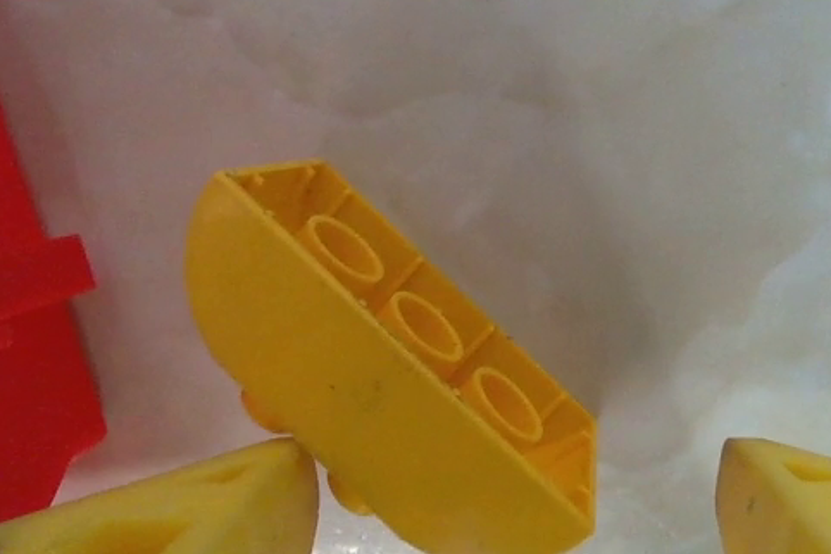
Query: Whats the length of the yellow lego near (442, 434)
Reply in plain English.
Result: I'd say 62 mm.
